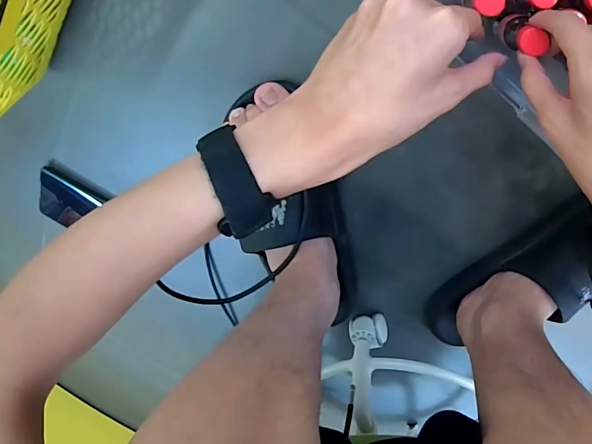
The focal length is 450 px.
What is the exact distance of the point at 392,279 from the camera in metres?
0.54

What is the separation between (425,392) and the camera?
71.4 centimetres

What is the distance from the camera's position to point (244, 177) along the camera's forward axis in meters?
0.24

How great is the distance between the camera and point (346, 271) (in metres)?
0.50

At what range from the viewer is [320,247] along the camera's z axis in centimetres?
42.2

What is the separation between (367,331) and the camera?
1.750 ft

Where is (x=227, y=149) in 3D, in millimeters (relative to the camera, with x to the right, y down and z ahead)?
(-40, -39, 248)

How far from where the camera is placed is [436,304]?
1.691 ft

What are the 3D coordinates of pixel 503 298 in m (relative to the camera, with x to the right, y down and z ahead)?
(0.202, 0.075, 0.402)

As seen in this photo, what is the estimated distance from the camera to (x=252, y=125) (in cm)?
25.6

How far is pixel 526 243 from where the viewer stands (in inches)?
17.00

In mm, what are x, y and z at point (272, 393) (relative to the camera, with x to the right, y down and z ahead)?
(-17, 91, 236)
